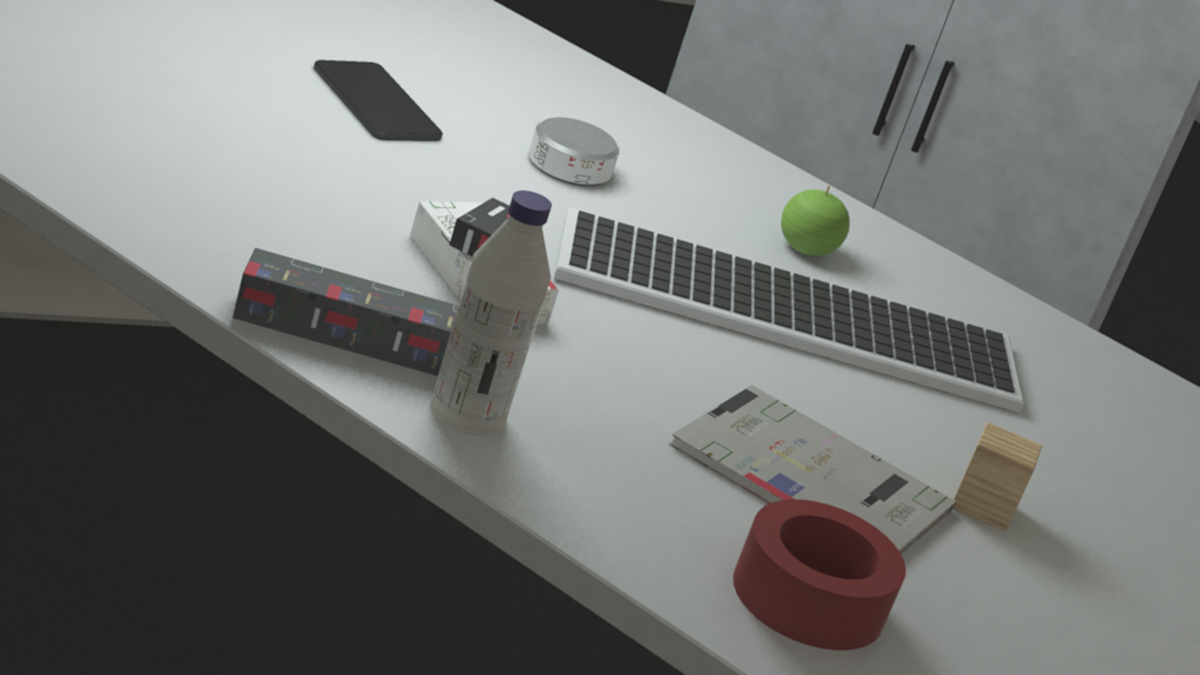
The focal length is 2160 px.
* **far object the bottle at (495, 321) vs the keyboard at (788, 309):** the keyboard
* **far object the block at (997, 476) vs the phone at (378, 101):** the phone
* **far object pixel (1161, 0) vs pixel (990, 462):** pixel (1161, 0)
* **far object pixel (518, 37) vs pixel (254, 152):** pixel (518, 37)
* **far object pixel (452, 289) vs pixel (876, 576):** pixel (452, 289)
